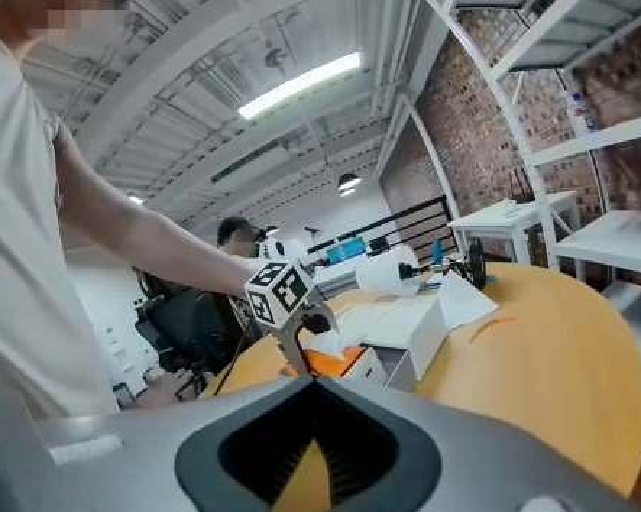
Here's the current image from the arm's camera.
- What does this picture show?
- It shows a wide-angle view of someone holding a gripper-like tool over a cluttered wooden table in a workshop-like room.
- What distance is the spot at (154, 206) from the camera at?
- About 134.1 inches.
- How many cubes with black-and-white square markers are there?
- There is one marker cube.
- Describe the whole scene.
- A rounded wooden table holds boxes, a white roll, sheets of paper and other small items, while a person in a white shirt reaches over it with a tool that has a cube of black-and-white markers on it. Behind the table are another person, a black office chair, white shelving and a brick wall. A bright ceiling light hangs under exposed beams and pipes.
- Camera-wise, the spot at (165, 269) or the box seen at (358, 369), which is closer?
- It looks like the box seen at (358, 369) is nearer.
